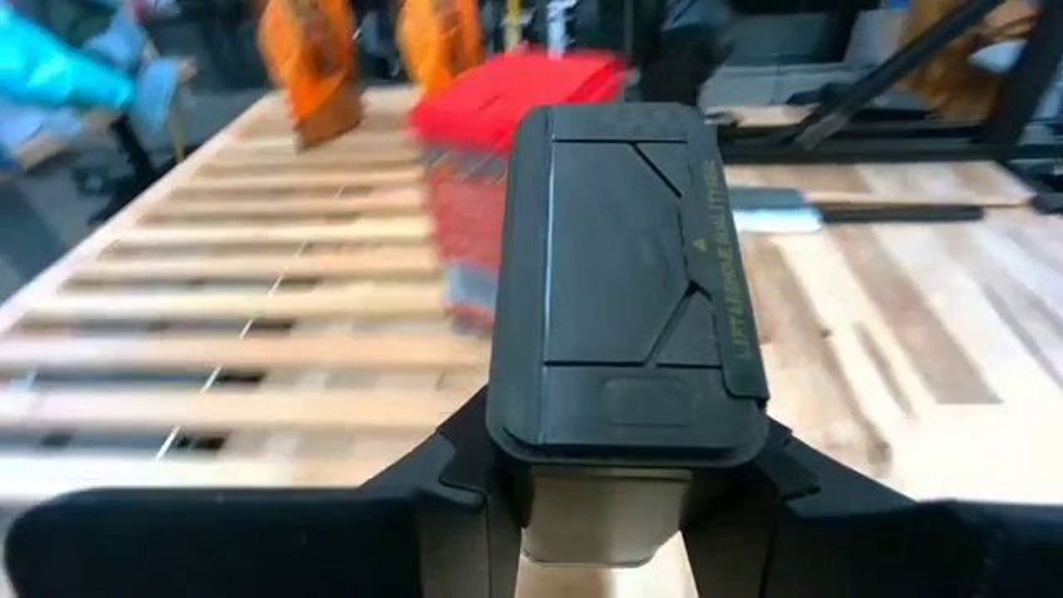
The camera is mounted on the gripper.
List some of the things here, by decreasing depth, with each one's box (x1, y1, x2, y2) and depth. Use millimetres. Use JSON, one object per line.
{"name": "black metal frame", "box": [719, 0, 1063, 164], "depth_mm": 623}
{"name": "red plastic container", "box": [410, 51, 625, 326], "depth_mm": 143}

